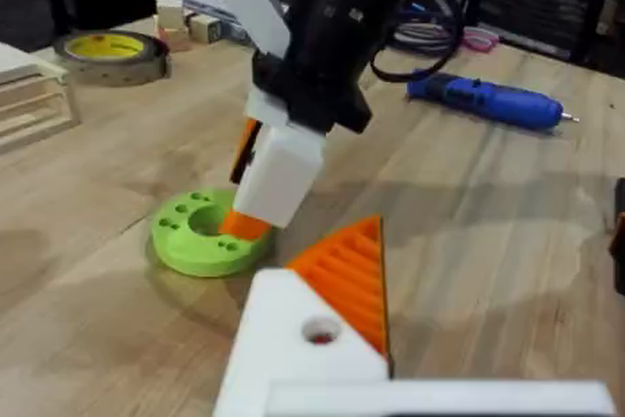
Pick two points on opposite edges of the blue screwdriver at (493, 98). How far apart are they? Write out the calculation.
Actual size ≈ 4.2 cm
Opposite edges: (489, 118), (497, 85)
Apparent size = sqrt((497 - 489)^2 + (118 - 85)^2) = 34 px
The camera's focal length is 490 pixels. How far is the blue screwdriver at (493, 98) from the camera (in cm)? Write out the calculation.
Depth = focal length * actual size / apparent size = 490 * 4.2 / 34 = 60.5 cm
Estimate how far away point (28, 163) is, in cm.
42.8
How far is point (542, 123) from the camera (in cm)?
63.1
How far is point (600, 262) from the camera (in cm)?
45.3
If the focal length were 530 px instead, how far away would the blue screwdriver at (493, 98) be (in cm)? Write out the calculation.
Depth = focal length * actual size / apparent size = 530 * 4.2 / 34 = 65.5 cm
